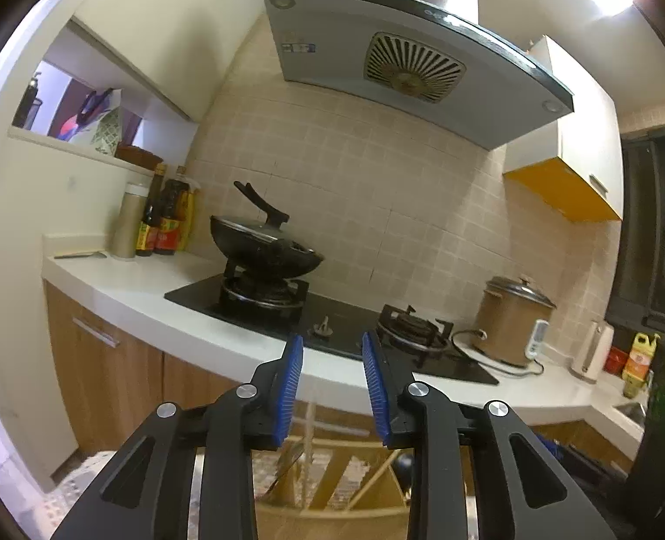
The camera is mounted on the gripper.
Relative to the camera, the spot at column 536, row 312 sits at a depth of 62.2 cm.
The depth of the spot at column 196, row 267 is 73.3 cm.
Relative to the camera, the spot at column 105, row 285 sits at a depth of 36.7 cm.
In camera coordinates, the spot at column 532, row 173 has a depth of 78.7 cm.
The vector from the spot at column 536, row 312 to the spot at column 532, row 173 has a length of 56.0 cm.
